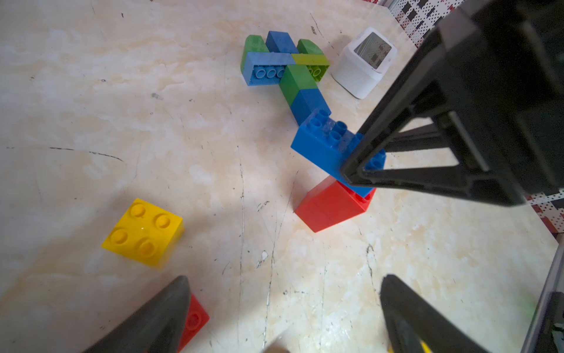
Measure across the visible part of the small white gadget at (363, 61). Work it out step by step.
Real size ≈ 7.2 cm
Endpoints: (345, 46), (382, 77)
Size in pixels = √((382 - 345)² + (77 - 46)²) = 48 px
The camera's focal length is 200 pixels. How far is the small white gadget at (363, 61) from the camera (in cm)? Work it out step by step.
Distance from the camera = focal length · real size / size in pixels = 200 · 7.2 / 48 = 30.0 cm
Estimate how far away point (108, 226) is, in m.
0.150
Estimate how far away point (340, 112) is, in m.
0.313
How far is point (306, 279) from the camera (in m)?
0.191
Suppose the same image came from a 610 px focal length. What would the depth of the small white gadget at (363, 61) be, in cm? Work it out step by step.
Distance from the camera = focal length · real size / size in pixels = 610 · 7.2 / 48 = 91.5 cm
